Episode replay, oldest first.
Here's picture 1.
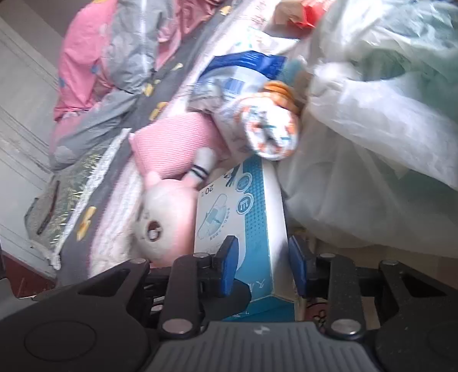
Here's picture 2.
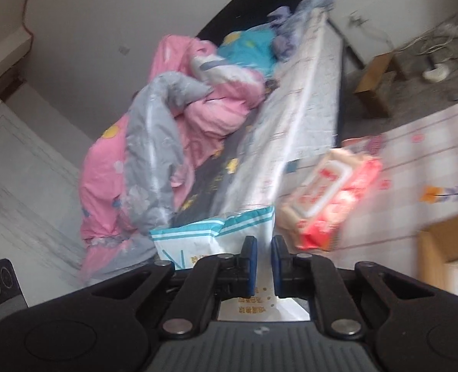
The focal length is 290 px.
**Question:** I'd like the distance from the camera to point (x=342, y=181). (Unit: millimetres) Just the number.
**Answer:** 443

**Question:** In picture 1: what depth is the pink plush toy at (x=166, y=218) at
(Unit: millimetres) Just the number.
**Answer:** 246

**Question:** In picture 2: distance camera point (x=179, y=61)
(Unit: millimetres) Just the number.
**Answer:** 1223

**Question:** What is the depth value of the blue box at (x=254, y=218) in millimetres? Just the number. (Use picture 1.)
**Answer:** 152

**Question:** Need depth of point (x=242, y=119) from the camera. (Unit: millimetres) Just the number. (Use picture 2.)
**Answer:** 1086

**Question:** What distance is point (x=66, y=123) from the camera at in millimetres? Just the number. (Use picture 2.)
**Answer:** 3358

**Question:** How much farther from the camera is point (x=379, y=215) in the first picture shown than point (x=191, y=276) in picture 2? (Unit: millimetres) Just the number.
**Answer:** 44

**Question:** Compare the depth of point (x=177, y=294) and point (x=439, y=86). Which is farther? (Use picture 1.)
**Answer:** point (x=439, y=86)

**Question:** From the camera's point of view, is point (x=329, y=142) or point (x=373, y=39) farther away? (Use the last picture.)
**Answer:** point (x=373, y=39)

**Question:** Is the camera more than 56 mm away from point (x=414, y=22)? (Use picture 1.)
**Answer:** Yes

